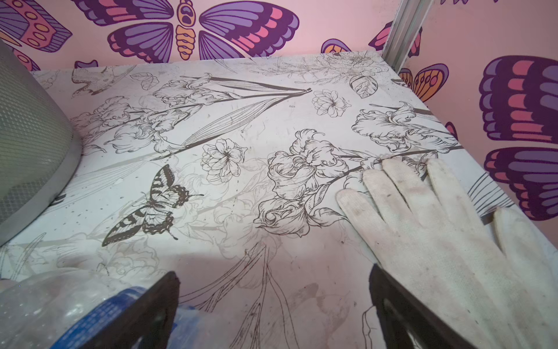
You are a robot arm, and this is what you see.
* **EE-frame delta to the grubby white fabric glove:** right by 16.4 cm / down by 5.5 cm / forward by 3.5 cm
